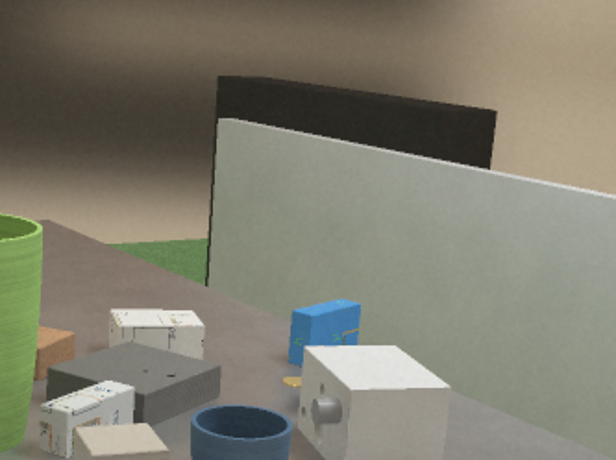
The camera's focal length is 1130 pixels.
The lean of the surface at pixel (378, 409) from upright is 0°.
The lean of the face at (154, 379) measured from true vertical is 88°.
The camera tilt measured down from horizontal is 10°.
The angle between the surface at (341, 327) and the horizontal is 90°.
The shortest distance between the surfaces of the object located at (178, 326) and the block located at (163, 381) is 0.6 inches.
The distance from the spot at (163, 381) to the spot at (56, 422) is 3.8 inches.
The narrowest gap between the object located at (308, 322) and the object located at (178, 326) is 2.6 inches.
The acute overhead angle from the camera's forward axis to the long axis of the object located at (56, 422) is 28°.
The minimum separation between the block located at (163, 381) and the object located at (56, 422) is 0.2 inches.
